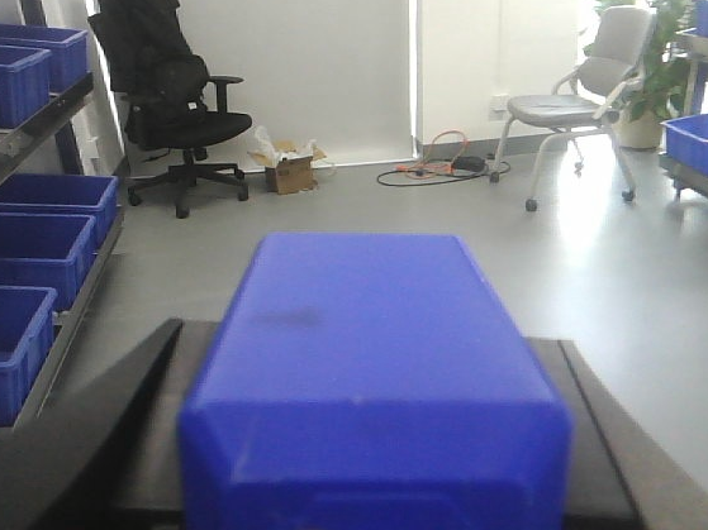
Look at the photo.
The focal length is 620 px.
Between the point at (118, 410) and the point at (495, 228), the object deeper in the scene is the point at (495, 228).
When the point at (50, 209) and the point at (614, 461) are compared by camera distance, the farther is the point at (50, 209).
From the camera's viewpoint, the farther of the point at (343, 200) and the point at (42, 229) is the point at (343, 200).
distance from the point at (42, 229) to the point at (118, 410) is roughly 2.17 m
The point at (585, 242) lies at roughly 2.55 m from the camera.
